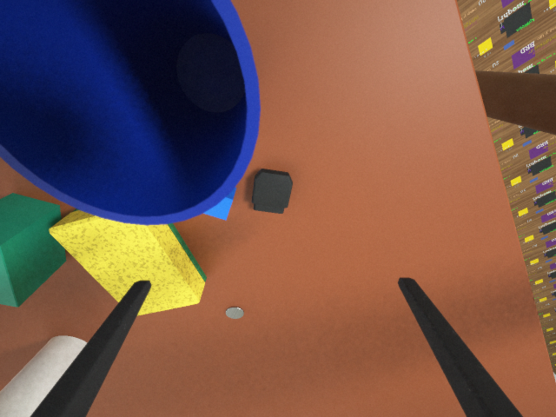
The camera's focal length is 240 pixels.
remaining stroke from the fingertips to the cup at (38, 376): 51 mm.
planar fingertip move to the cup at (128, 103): Left: 61 mm, up: 66 mm.
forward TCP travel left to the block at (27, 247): 61 mm.
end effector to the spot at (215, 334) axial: 95 mm.
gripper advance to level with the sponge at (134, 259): 64 mm.
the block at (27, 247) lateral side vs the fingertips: Left.
